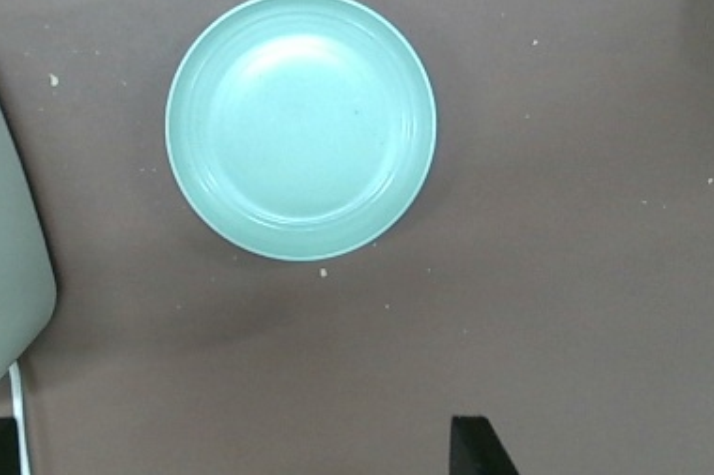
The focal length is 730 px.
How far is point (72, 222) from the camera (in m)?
0.565
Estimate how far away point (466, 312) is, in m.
0.581
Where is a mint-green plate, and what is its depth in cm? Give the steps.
Position in the image: (301, 111)
Opposite edges: (166, 125), (434, 125)
Size in the image = 434 - 166 = 268 px
Actual size ≈ 19.8 cm
Depth = focal length · actual size / size in the image = 730 · 19.8 / 268 = 53.9 cm
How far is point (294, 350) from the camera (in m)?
0.582
